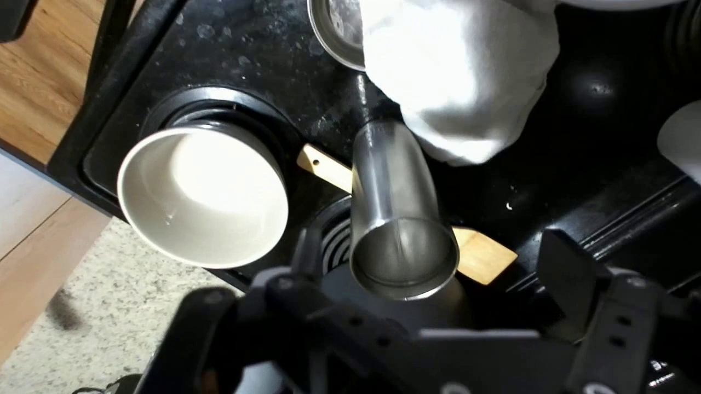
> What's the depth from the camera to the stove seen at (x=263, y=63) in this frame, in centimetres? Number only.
40.1
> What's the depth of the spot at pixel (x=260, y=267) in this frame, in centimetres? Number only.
54.3
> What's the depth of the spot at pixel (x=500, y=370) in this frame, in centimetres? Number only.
8.5
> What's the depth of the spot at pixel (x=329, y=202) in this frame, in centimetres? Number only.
48.6
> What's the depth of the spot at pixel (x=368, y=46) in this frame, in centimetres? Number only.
35.0
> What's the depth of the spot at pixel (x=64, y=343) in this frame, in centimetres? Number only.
68.6
